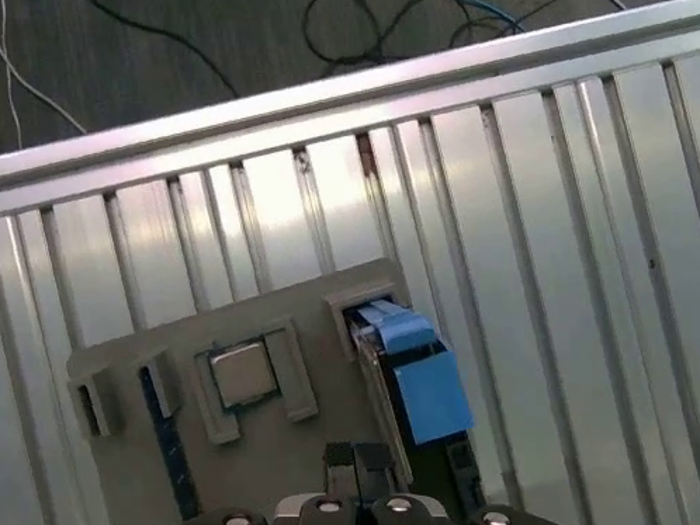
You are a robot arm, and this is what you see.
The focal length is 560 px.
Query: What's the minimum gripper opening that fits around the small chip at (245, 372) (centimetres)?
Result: 3.2
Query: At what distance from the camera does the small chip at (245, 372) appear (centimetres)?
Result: 32.2
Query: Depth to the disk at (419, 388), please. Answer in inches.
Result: 7.2
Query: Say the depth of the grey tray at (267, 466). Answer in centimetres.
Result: 32.9
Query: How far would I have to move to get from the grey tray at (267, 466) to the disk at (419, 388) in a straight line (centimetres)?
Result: 17.9
